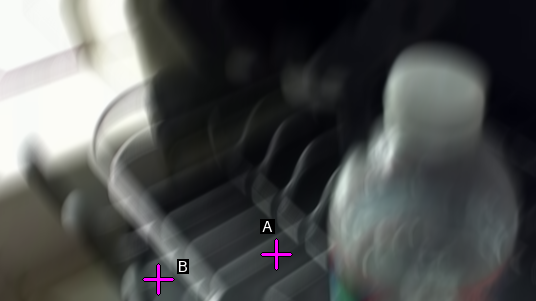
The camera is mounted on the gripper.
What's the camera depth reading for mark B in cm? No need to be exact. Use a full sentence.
Mark B has a depth from the camera of 46 centimeters.
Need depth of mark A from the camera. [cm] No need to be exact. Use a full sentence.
The depth at mark A is 46 centimeters.
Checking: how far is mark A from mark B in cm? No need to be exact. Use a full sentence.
Measured in 3D, the distance from mark A to mark B is 9 centimeters.
